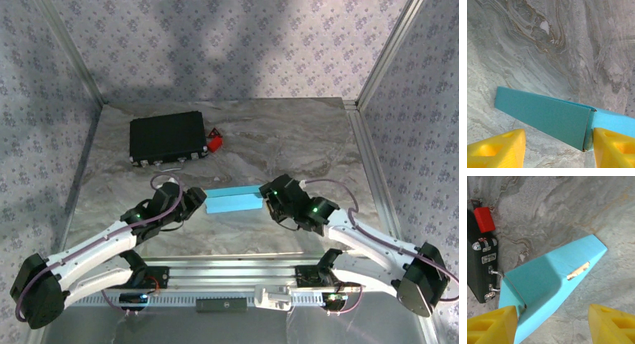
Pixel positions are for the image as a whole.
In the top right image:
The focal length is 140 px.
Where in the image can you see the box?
[547, 115]

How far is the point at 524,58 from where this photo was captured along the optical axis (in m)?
0.200

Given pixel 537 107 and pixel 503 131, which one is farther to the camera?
pixel 503 131

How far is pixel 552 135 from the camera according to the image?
0.100m

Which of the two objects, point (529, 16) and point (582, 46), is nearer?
point (529, 16)

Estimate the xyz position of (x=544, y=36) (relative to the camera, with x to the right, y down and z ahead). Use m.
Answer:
(-0.010, -0.078, 0.224)

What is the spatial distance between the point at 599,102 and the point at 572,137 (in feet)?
1.129

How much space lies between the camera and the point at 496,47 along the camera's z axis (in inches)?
6.67

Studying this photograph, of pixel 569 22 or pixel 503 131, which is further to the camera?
pixel 569 22

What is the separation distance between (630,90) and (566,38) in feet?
2.072

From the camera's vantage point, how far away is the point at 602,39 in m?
0.380

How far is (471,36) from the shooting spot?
149 mm

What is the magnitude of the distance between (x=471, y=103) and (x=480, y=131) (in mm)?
37

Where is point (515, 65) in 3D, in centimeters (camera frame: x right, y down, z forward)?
(-4.8, -2.5, 19.2)

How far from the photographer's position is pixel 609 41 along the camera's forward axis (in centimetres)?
41.5

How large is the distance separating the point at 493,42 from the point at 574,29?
174mm

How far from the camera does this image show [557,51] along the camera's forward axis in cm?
25.0

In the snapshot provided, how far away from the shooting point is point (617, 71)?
49.6 cm
